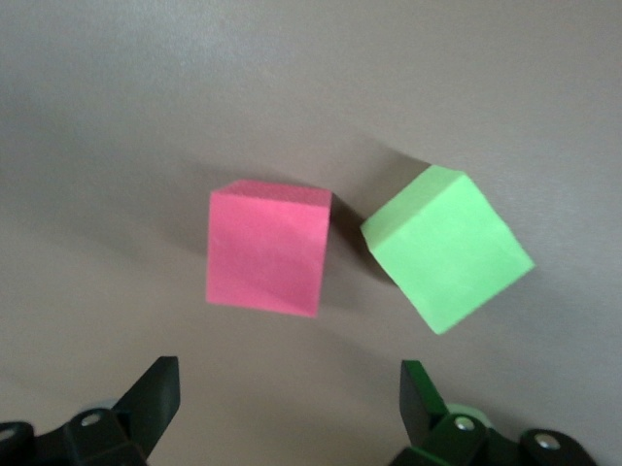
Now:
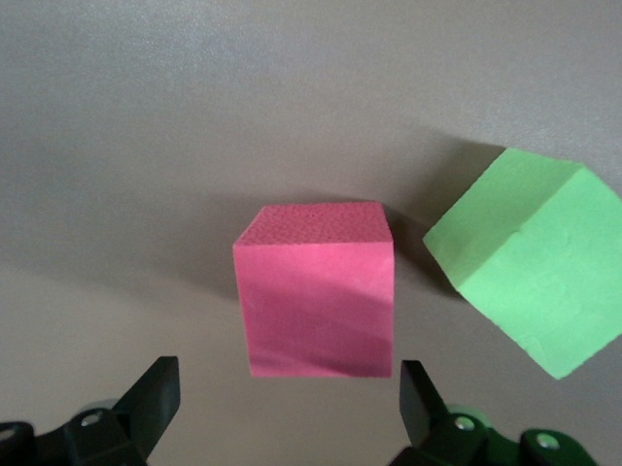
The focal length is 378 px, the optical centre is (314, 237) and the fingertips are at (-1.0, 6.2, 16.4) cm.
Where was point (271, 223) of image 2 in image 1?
[243, 187]
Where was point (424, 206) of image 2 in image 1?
[365, 200]
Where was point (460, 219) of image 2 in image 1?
[386, 210]
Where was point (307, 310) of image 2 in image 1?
[259, 251]
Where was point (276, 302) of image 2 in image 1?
[236, 241]
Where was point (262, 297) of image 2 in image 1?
[226, 236]
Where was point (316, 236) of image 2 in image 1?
[274, 197]
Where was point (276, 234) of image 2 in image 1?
[245, 192]
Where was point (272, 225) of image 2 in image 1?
[243, 188]
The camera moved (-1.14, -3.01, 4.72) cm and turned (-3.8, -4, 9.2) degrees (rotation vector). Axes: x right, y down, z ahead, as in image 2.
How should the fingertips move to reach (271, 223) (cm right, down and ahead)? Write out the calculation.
Same point in image 1: (243, 187)
Lens distortion: small
Corrected for the turn = (243, 187) rotated by (3.8, 4, -9.2) degrees = (260, 172)
Parallax in y = 172 - 223 = -51 px
Pixels from centre = 172 - 237 = -65 px
Depth = (focal length * move down - pixels from centre * move ahead) / parallax = (378 * (-3.01) - (-65) * 4.72) / (-51) = (-1137.78 - (-306.8)) / (-51) = -830.98 / (-51) = 16.3 cm
Right of the camera = (x - centre x) * depth / focal length = (271 - 314) * 16.3 / 378 = -1.9 cm
Down from the camera = (y - centre y) * depth / focal length = (223 - 237) * 16.3 / 378 = -0.6 cm
Offset = (right, down, depth) - fingertips = (-1.9, -0.6, 16.3) - (-1.0, 6.2, 16.4) = (-0.9, -6.8, -0.1) cm
Between the fingers? no
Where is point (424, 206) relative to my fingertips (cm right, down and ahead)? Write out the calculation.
Same point in image 1: (365, 200)
Lens distortion: small
Corrected for the turn = (365, 200) rotated by (3.8, 4, -9.2) degrees = (384, 164)
Parallax in y = 164 - 206 = -42 px
Pixels from centre = 164 - 237 = -73 px
Depth = (focal length * move down - pixels from centre * move ahead) / parallax = (378 * (-3.01) - (-73) * 4.72) / (-42) = (-1137.78 - (-344.56)) / (-42) = -793.22 / (-42) = 18.9 cm
Right of the camera = (x - centre x) * depth / focal length = (424 - 314) * 18.9 / 378 = 5.5 cm
Down from the camera = (y - centre y) * depth / focal length = (206 - 237) * 18.9 / 378 = -1.6 cm
Offset = (right, down, depth) - fingertips = (5.5, -1.6, 18.9) - (-1.0, 6.2, 16.4) = (6.5, -7.8, 2.5) cm
Between the fingers? no
